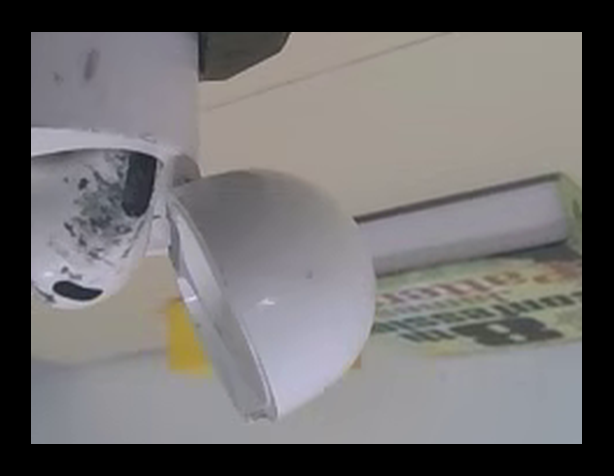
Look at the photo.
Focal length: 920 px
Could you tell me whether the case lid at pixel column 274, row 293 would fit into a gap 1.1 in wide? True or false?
True
